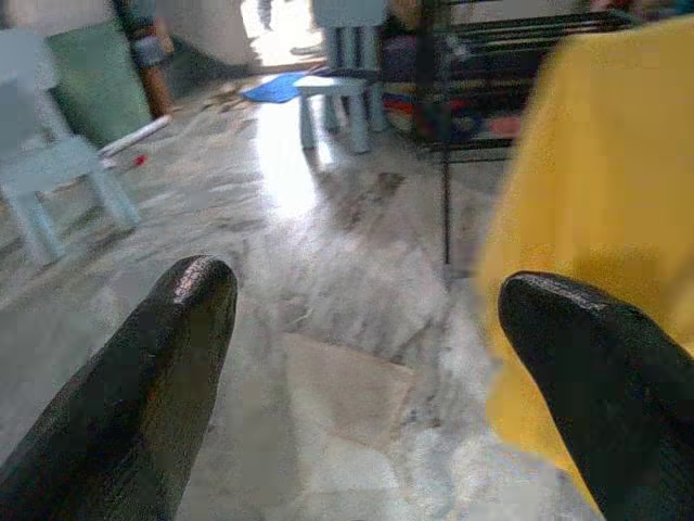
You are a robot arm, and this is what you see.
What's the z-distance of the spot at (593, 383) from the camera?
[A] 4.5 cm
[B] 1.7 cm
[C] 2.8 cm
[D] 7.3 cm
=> [D]
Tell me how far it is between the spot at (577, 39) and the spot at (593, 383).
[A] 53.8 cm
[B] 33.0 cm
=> [B]
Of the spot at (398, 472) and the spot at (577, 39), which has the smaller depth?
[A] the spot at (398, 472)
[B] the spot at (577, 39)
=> [B]
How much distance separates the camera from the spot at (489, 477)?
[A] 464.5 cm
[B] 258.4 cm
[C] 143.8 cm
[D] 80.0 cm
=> [D]
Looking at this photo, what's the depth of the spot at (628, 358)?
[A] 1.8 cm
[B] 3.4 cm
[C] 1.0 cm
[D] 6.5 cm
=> [D]
